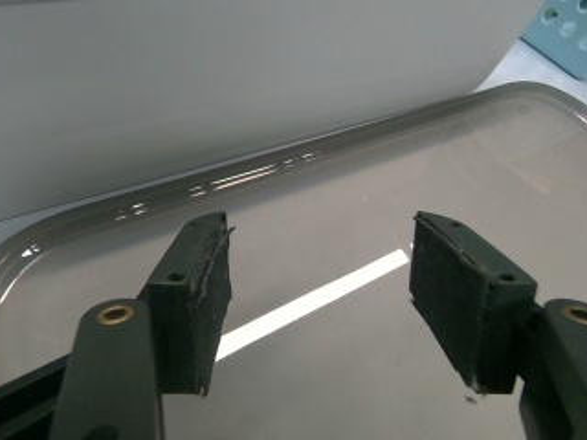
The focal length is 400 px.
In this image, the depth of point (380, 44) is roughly 15.0 centimeters.
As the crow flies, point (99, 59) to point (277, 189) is 8.2 centimeters.
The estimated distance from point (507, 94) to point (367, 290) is 16.7 centimeters.
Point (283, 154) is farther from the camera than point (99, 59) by 7.2 centimeters.
